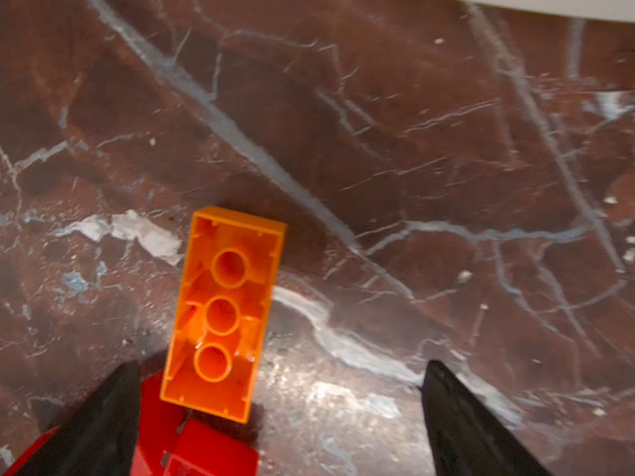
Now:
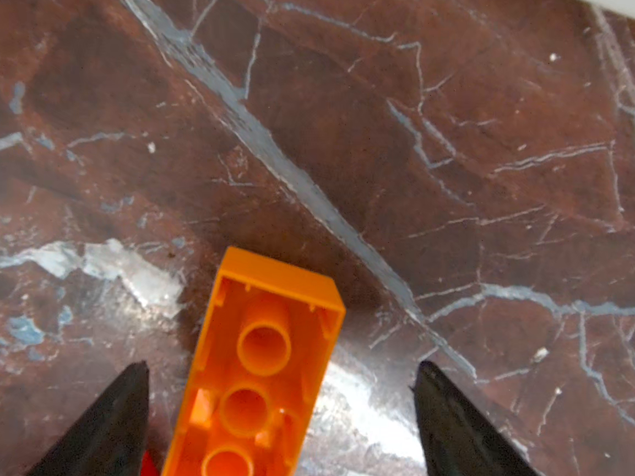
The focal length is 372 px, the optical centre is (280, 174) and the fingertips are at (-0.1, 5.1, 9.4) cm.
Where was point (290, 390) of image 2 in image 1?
[251, 298]
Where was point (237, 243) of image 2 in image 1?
[216, 204]
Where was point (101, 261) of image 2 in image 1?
[123, 226]
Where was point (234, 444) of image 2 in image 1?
[216, 341]
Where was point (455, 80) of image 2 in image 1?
[365, 67]
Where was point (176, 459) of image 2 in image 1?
[176, 354]
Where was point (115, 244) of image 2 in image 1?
[132, 213]
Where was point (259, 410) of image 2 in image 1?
[231, 316]
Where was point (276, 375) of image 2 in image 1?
[240, 287]
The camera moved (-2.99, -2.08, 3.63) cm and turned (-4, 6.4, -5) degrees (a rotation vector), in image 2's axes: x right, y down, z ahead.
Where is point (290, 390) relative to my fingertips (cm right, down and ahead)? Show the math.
Same point in image 1: (251, 298)
Lens distortion: small
With the camera's turn undone = (251, 298) rotated by (4, -6.4, 5) degrees = (200, 267)
Shift in y = 267 - 390 = -123 px
Pixels from centre = 267 - 174 = 93 px
Depth = (focal length * move down - pixels from centre * move ahead) / shift = (372 * (-2.08) - 93 * 3.63) / (-123) = (-773.76 - 337.59) / (-123) = -1111.35 / (-123) = 9.0 cm
Right of the camera ~ 0.2 cm
Down from the camera ~ 4.9 cm
Offset = (right, down, depth) - fingertips = (0.2, 4.9, 9.0) - (-0.1, 5.1, 9.4) = (0.3, -0.2, -0.4) cm
Between the fingers? yes
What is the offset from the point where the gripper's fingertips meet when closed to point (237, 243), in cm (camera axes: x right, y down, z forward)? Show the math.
Same point in image 1: (216, 204)
Lens distortion: small
With the camera's turn undone = (216, 204) rotated by (4, -6.4, 5) degrees = (171, 171)
Shift in y = 171 - 243 = -72 px
Pixels from centre = 171 - 174 = -3 px
Depth = (focal length * move down - pixels from centre * move ahead) / shift = (372 * (-2.08) - (-3) * 3.63) / (-72) = (-773.76 - (-10.89)) / (-72) = -762.87 / (-72) = 10.6 cm
Right of the camera ~ -1.2 cm
Down from the camera ~ 1.8 cm
Offset = (right, down, depth) - fingertips = (-1.2, 1.8, 10.6) - (-0.1, 5.1, 9.4) = (-1.1, -3.3, 1.2) cm
Between the fingers? no
